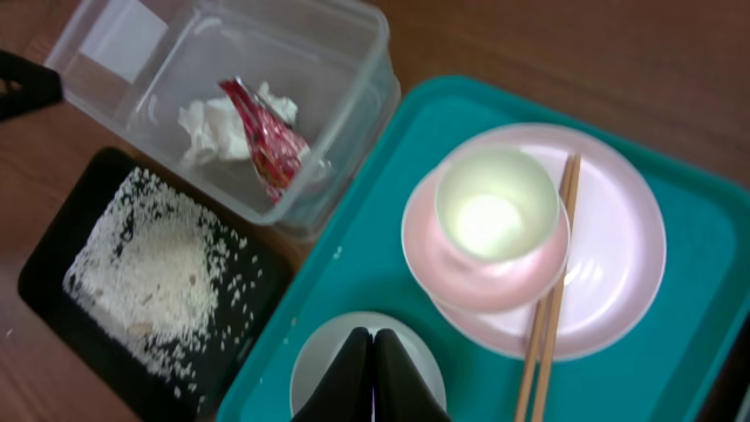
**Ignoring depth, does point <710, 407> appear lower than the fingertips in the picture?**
Yes.

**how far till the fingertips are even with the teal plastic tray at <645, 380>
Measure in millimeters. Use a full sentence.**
The forward distance from the fingertips along the approach axis to the teal plastic tray at <645, 380> is 129 millimeters.

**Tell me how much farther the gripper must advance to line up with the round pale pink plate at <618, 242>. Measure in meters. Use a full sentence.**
The along-axis distance from the fingertips to the round pale pink plate at <618, 242> works out to 0.177 meters.

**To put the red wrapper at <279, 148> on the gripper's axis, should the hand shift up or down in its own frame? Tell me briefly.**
Go down.

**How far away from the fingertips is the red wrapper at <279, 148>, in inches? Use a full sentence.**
The red wrapper at <279, 148> lies roughly 11.9 inches from the fingertips.

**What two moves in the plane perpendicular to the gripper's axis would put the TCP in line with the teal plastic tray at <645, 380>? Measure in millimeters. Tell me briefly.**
Move 200 millimeters to the right and 157 millimeters down.

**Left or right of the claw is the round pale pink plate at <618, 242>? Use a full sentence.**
Measured against the claw, the round pale pink plate at <618, 242> lies right.

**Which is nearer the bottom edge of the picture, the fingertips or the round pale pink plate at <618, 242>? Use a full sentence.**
The fingertips are nearer the bottom of the picture than the round pale pink plate at <618, 242>.

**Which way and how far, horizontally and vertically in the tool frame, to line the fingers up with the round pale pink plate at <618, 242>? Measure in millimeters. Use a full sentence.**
Move the gripper 184 millimeters to the right and 69 millimeters down.

